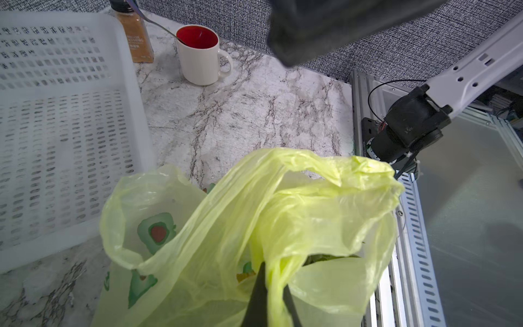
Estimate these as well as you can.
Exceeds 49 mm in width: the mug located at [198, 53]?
Yes.

